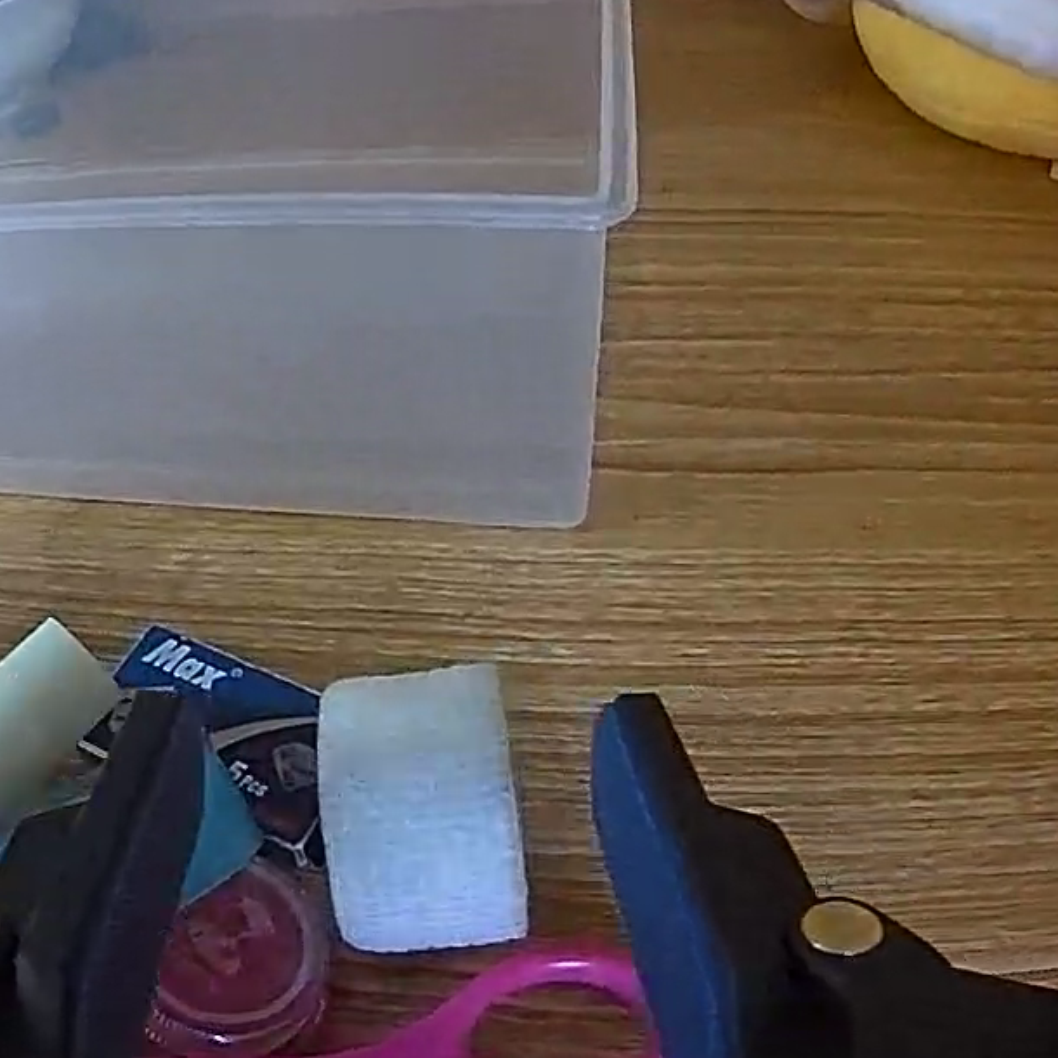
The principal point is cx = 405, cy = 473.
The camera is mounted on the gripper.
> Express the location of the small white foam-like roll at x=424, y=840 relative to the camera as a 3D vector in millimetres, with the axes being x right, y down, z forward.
(4, 47, 126)
